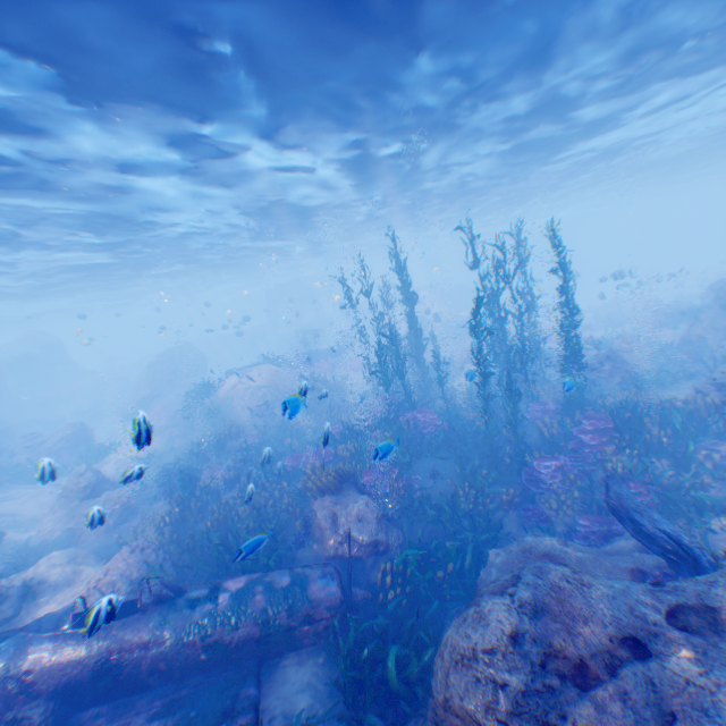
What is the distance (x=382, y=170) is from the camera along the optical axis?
19.2 metres

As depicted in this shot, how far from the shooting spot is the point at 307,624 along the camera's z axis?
7035 millimetres

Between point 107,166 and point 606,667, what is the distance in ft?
59.5

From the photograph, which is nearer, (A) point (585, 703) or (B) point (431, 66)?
(A) point (585, 703)

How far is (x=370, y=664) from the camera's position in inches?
236

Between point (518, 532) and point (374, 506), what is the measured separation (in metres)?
4.04

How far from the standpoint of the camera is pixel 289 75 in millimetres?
10102

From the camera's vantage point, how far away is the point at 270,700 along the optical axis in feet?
20.1

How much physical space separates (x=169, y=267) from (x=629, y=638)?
120 feet

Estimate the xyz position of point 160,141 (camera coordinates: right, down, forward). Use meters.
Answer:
(-6.70, -7.34, 12.01)

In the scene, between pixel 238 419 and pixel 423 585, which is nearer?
pixel 423 585

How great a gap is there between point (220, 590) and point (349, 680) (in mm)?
2930

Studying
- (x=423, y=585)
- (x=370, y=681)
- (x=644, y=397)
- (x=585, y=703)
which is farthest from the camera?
(x=644, y=397)

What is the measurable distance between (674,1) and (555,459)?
13.6 metres

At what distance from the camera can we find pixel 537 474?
1081cm

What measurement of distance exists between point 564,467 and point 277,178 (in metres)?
16.8

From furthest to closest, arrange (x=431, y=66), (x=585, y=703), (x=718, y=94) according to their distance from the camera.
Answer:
(x=718, y=94) > (x=431, y=66) > (x=585, y=703)

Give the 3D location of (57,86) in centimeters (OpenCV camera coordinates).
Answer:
(-736, -665, 873)

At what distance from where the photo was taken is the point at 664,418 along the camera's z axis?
1108cm

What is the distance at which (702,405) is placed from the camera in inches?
443

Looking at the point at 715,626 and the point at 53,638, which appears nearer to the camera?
the point at 715,626

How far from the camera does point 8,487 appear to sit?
17.4 metres

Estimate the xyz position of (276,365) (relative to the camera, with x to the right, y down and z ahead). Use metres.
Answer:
(-6.06, 0.20, 25.33)
